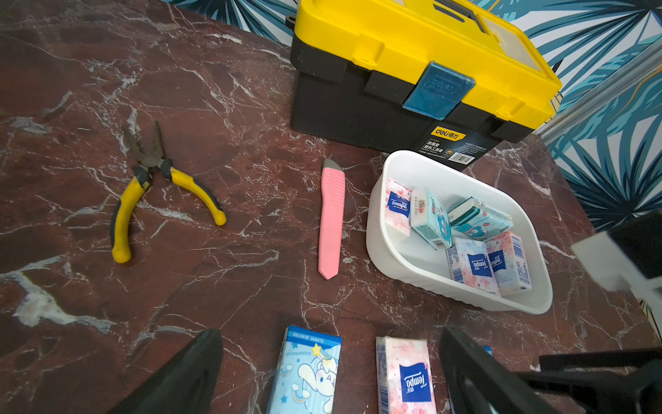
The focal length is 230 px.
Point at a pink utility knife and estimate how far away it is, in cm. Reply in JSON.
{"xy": [332, 171], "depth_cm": 32.7}
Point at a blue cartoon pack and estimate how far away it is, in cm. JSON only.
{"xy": [304, 383], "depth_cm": 19.4}
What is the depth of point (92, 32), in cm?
31.8
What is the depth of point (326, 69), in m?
0.258
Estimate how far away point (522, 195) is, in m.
0.490
